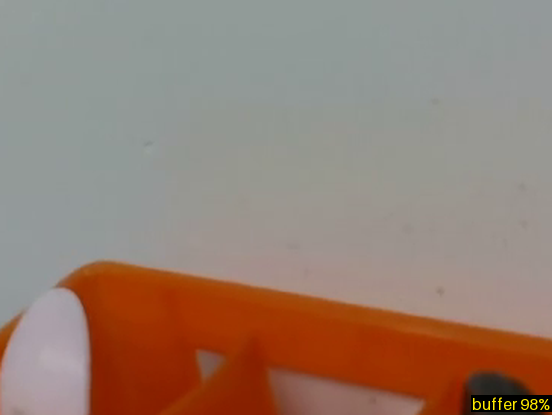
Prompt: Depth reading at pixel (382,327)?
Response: about 27.6 cm

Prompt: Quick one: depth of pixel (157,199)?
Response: about 31.5 cm

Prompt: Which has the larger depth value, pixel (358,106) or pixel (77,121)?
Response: pixel (77,121)

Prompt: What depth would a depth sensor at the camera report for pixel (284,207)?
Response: about 29.3 cm

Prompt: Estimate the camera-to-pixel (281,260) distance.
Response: about 30.5 cm

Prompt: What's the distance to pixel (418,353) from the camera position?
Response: about 27.2 cm

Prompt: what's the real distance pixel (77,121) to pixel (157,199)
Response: about 3.8 cm

